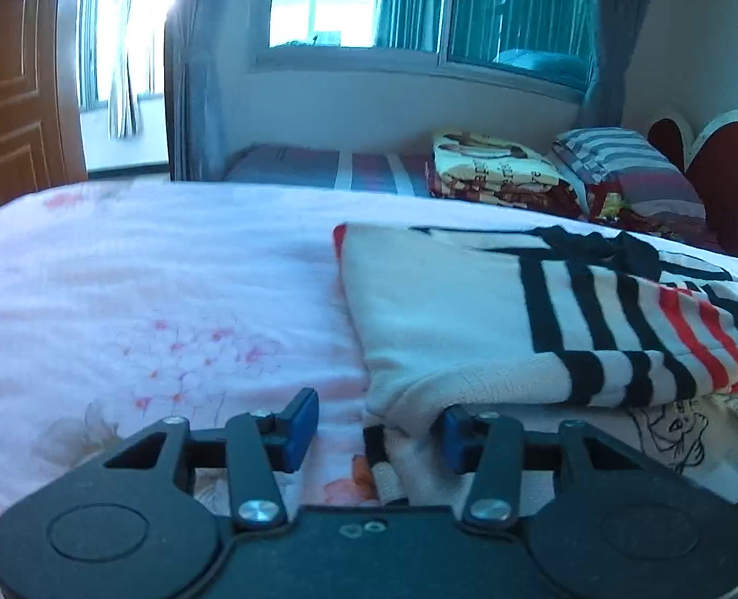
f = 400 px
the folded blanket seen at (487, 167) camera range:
114 cm
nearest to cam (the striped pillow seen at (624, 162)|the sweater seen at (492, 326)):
The sweater
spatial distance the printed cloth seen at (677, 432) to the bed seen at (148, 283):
34 cm
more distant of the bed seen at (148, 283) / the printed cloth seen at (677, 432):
The bed
